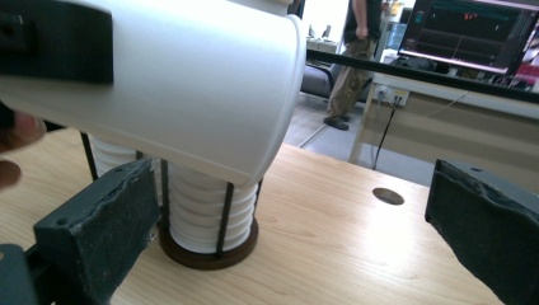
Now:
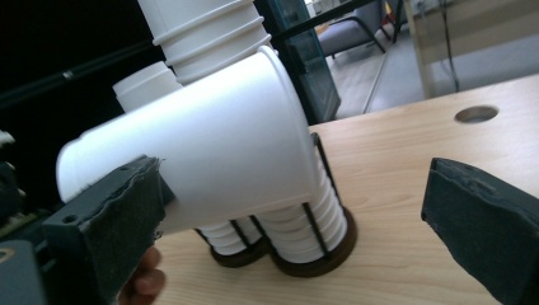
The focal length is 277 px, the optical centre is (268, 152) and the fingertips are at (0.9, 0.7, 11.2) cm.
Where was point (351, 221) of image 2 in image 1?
[254, 233]
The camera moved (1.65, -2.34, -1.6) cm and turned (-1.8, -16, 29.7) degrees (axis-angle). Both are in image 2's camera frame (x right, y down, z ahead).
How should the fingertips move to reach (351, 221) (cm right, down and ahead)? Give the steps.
Same point in image 1: (254, 233)
Lens distortion: small
Corrected for the turn = (254, 233) rotated by (1.8, 16, -29.7) degrees = (371, 203)
Parallax in x = 371 - 351 = 20 px
Pixels from centre = 371 - 268 = 103 px
Depth = (focal length * move right - pixels from centre * move ahead) / parallax = (277 * 1.65 - 103 * (-1.6)) / 20 = (457.05 - (-164.8)) / 20 = 621.85 / 20 = 31.1 cm
Right of the camera ≈ 9.3 cm
Down from the camera ≈ 7.9 cm
Offset = (right, down, depth) - fingertips = (9.3, 7.9, 31.1) - (0.9, 0.7, 11.2) = (8.4, 7.2, 19.9) cm
Between the fingers? no
